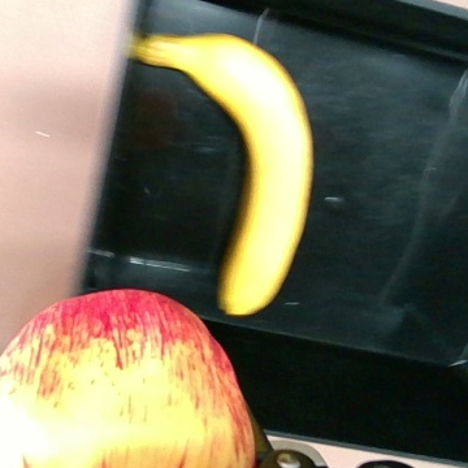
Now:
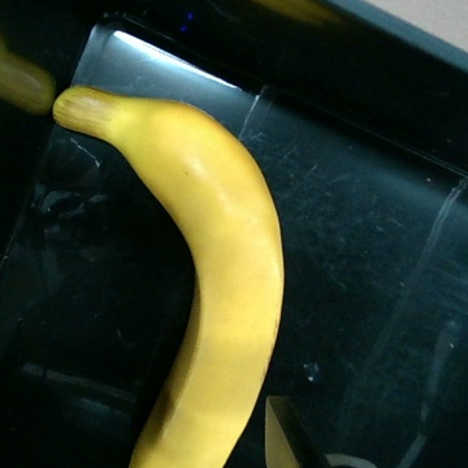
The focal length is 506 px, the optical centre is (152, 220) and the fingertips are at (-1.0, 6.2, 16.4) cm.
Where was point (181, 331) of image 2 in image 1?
[239, 188]
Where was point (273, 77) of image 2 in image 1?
[281, 4]
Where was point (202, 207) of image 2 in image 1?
[248, 101]
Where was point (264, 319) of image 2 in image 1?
[300, 171]
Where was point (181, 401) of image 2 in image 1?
[251, 231]
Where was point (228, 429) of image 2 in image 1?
[284, 242]
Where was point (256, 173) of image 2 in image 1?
[284, 76]
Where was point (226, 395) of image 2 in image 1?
[280, 224]
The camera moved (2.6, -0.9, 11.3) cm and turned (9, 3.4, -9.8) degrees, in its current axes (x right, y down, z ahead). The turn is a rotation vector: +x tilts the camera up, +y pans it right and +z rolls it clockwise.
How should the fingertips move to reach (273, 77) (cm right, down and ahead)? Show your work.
Same point in image 1: (281, 4)
Lens distortion: small
Corrected for the turn = (281, 4) rotated by (-9, -3.4, 9.8) degrees = (270, 115)
Disparity in y = 115 - 77 = 38 px
Pixels from centre = 115 - 220 = -105 px
Depth = (focal length · move down - pixels from centre · move ahead) / disparity = (506 · (-0.9) - (-105) · 11.3) / 38 = (-455.4 - (-1186.5)) / 38 = 731.1 / 38 = 19.2 cm
Right of the camera = (x - centre x) · depth / focal length = (273 - 152) · 19.2 / 506 = 4.6 cm
Down from the camera = (y - centre y) · depth / focal length = (77 - 220) · 19.2 / 506 = -5.4 cm
Offset = (right, down, depth) - fingertips = (4.6, -5.4, 19.2) - (-1.0, 6.2, 16.4) = (5.6, -11.6, 2.8) cm
Between the fingers? no
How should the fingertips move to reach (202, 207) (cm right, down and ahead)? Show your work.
Same point in image 1: (248, 101)
Lens distortion: small
Corrected for the turn = (248, 101) rotated by (-9, -3.4, 9.8) degrees = (227, 198)
Disparity in x = 227 - 202 = 25 px
Pixels from centre = 227 - 152 = 75 px
Depth = (focal length · move right - pixels from centre · move ahead) / disparity = (506 · 2.6 - 75 · 11.3) / 25 = (1315.6 - 847.5) / 25 = 468.1 / 25 = 18.7 cm
Right of the camera = (x - centre x) · depth / focal length = (202 - 152) · 18.7 / 506 = 1.8 cm
Down from the camera = (y - centre y) · depth / focal length = (207 - 220) · 18.7 / 506 = -0.5 cm
Offset = (right, down, depth) - fingertips = (1.8, -0.5, 18.7) - (-1.0, 6.2, 16.4) = (2.8, -6.7, 2.3) cm
Between the fingers? no
